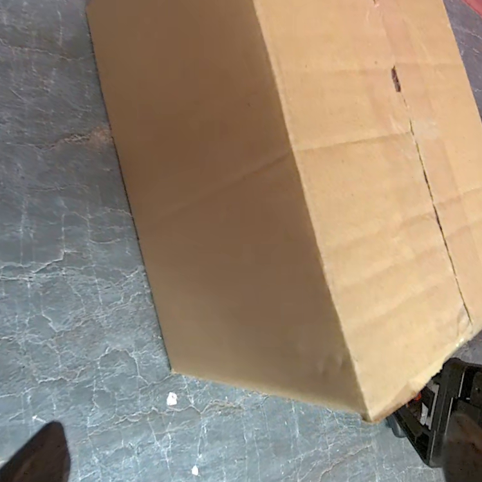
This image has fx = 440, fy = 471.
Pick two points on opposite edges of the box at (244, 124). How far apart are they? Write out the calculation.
Physical span ≈ 19.9 cm
Edges: (120, 163), (460, 59)
Apparent span = sqrt((460 - 120)^2 + (163 - 59)^2) = 356 px
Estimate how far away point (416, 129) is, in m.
0.189
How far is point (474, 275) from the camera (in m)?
0.191
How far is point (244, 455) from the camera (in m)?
0.291
